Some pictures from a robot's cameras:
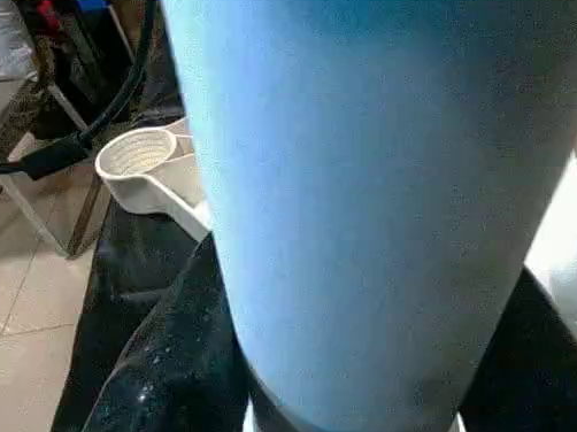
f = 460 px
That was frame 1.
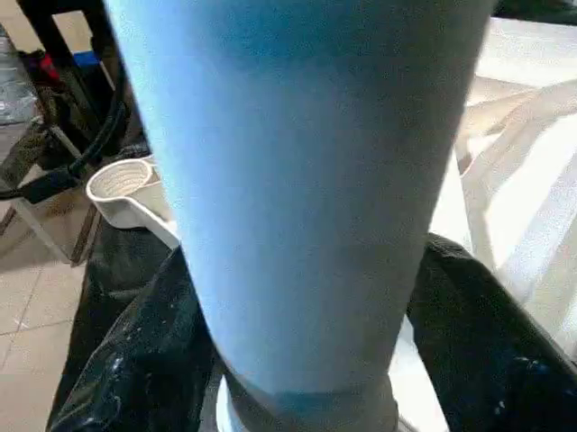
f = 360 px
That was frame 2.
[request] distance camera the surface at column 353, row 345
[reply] roughly 67 millimetres
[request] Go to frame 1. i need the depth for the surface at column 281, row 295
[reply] roughly 58 millimetres
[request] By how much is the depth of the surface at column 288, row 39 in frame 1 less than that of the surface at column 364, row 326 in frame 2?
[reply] 27 millimetres
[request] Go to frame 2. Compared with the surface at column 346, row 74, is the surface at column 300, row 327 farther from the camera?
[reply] yes
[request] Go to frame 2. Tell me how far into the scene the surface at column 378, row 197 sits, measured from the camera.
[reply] roughly 48 millimetres
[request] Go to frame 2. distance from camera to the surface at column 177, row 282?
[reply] roughly 70 millimetres
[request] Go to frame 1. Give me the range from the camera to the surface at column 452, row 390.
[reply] roughly 71 millimetres
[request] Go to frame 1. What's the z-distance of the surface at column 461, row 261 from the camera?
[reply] roughly 51 millimetres
